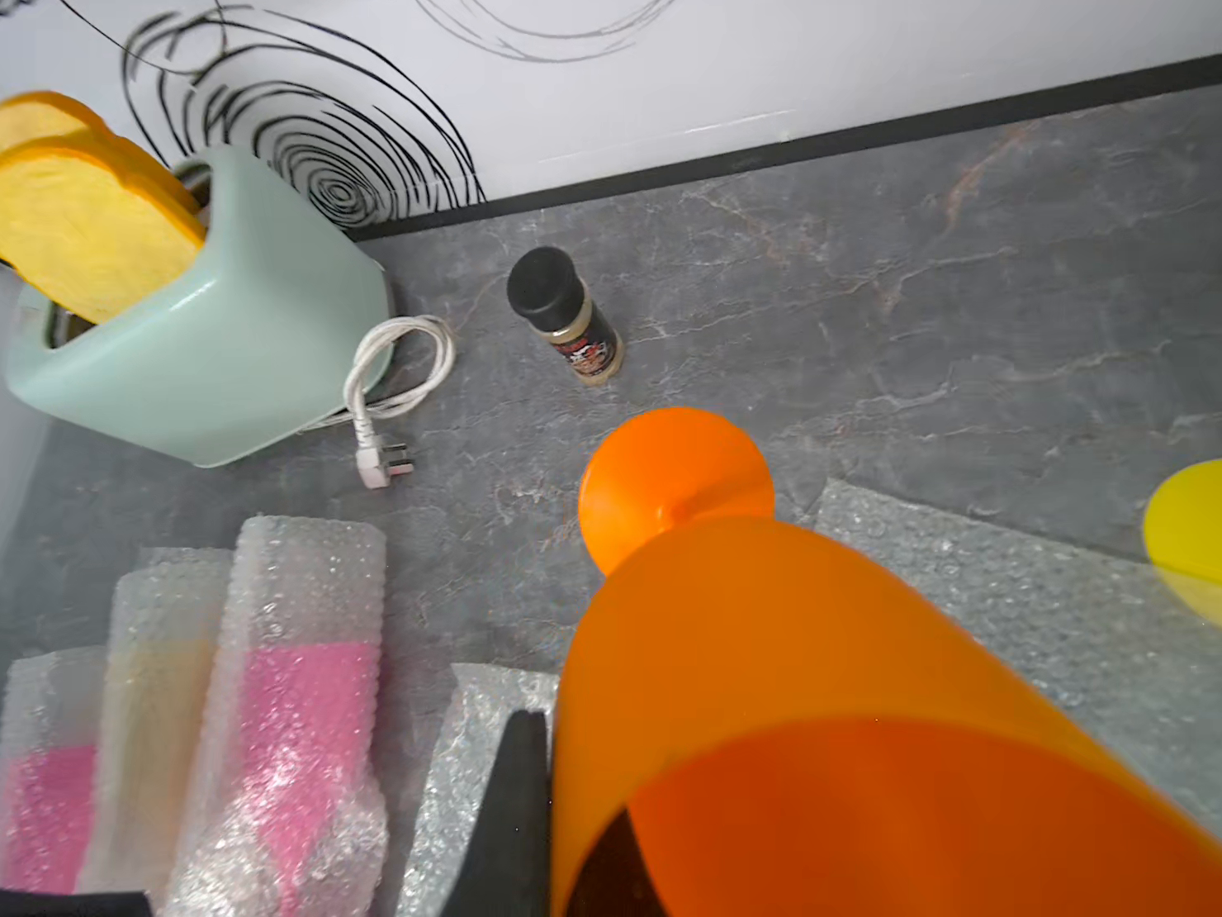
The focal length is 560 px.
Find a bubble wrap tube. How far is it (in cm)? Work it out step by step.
Position in the image: (286, 822)
Edge pixels: (205, 708), (369, 740)
Size in the image = sqrt((369 - 205)^2 + (740 - 708)^2) = 167 px
Actual size: about 9.3 cm
Distance = focal length * actual size / size in the image = 560 * 9.3 / 167 = 31.2 cm
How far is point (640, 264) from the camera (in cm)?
40.5
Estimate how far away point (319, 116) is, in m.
0.465
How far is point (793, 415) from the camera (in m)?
0.334
